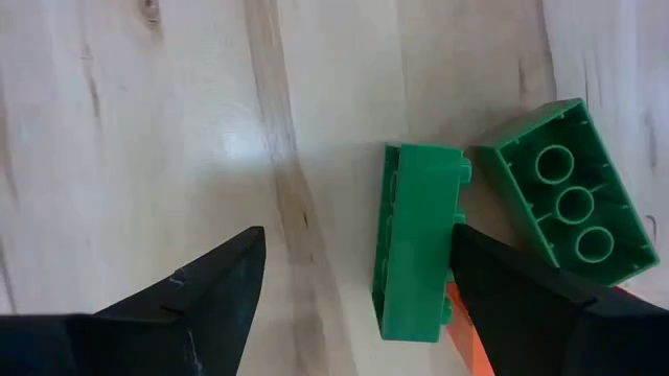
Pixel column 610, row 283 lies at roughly 115 mm from the camera.
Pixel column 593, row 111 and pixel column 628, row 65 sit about 21 mm from each other.
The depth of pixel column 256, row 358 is 146 mm.
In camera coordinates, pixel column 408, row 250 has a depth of 106 mm.
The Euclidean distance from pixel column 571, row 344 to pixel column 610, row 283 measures 75 mm.
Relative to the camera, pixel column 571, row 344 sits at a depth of 61 mm.
